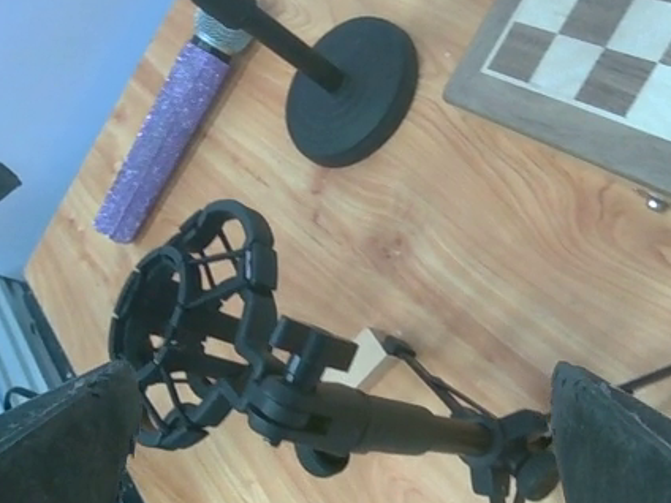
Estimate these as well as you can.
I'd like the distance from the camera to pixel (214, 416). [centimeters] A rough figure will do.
About 22 centimeters.
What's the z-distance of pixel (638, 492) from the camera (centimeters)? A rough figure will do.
Around 9 centimeters.
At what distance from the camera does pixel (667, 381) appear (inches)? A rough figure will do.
Estimated at 12 inches.
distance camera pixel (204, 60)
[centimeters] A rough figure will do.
57 centimeters.
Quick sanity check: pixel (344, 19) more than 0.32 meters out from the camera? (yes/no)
Yes
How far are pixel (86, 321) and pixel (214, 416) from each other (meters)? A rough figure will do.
It comes to 0.46 meters.
